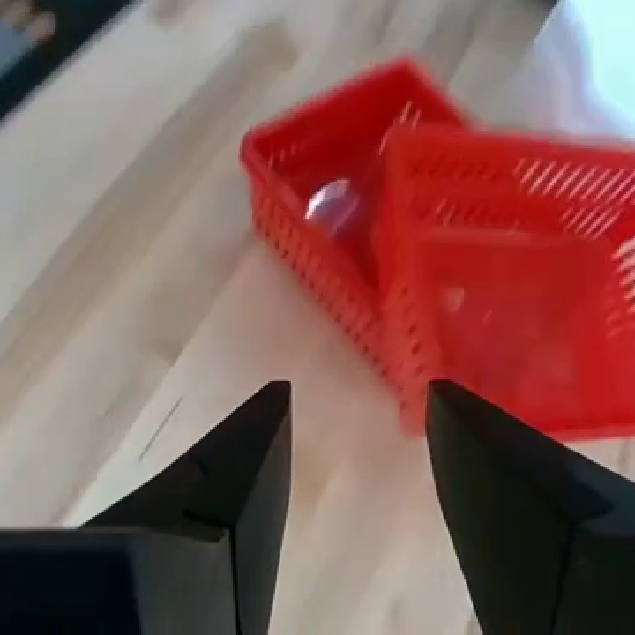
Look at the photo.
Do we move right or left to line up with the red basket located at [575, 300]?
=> right
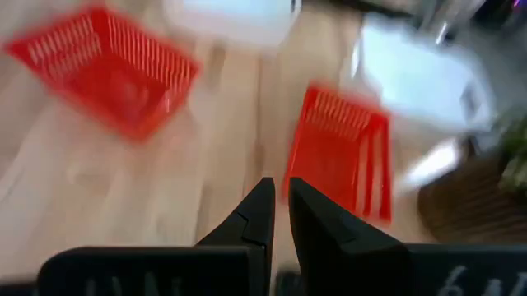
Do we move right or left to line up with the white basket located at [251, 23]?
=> left
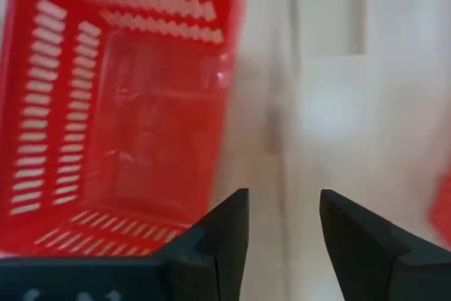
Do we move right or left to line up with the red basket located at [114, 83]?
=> left
